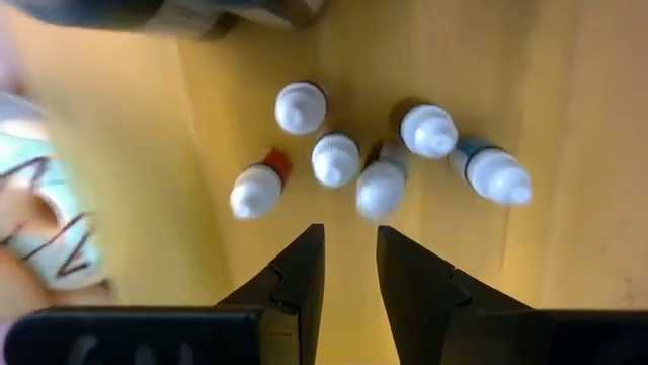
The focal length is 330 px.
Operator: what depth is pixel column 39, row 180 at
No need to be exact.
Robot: ~5 inches.
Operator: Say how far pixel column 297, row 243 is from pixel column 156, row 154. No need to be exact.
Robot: ~4 inches.
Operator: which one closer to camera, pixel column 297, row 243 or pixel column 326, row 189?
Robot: Pixel column 297, row 243.
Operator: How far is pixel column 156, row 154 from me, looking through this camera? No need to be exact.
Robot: ~6 inches.
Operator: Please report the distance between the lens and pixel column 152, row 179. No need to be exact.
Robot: ~6 inches.
